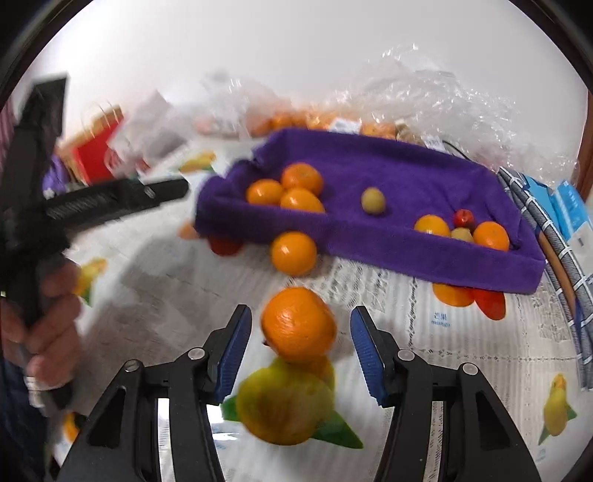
Looking at the yellow-green fruit, how wide is it? Tell me briefly. Answer: 2.4 cm or so.
Which sits in front relative to the camera, the yellow-green fruit or the purple-cloth tray? Tell me briefly. Answer: Looks like the purple-cloth tray.
